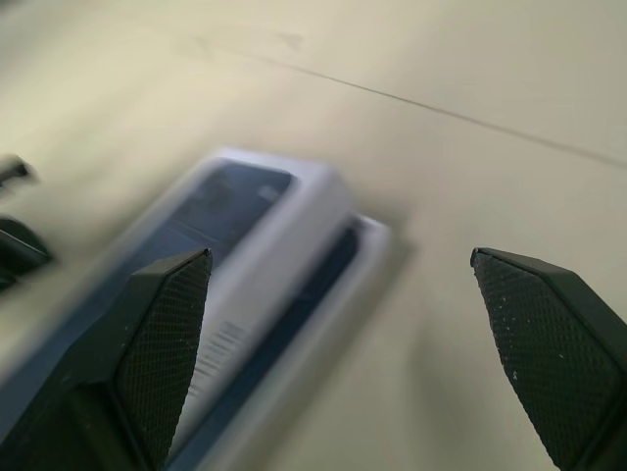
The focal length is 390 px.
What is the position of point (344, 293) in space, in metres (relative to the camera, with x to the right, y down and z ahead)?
(0.015, 0.024, 0.156)

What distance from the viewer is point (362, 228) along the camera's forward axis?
174 mm

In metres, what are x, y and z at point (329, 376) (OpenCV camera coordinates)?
(0.008, 0.055, 0.150)

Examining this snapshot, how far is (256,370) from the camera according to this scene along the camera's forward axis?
144mm

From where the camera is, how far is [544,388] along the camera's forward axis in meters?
0.072

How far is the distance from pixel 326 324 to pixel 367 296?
0.025 metres

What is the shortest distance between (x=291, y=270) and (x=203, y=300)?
0.216 ft

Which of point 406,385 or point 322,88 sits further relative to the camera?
point 322,88

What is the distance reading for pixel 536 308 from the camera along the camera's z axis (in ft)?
0.246

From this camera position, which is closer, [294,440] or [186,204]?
[294,440]

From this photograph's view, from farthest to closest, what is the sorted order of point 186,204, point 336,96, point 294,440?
point 336,96
point 186,204
point 294,440

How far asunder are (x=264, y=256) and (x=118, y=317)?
8.6cm

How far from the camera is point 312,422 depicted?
5.60 inches

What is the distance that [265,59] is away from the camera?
0.335 metres

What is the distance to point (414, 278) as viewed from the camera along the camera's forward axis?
17.0cm

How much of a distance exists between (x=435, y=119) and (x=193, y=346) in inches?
8.04

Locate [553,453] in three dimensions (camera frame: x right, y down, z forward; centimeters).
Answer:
(4.5, 4.0, 7.0)

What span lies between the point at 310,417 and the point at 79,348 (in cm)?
10.3

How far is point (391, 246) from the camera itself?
0.603 ft

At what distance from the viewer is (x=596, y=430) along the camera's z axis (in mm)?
60

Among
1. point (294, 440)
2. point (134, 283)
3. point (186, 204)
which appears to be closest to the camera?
point (134, 283)

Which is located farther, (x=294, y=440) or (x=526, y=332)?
(x=294, y=440)

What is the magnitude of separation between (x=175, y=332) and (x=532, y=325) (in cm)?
7.1
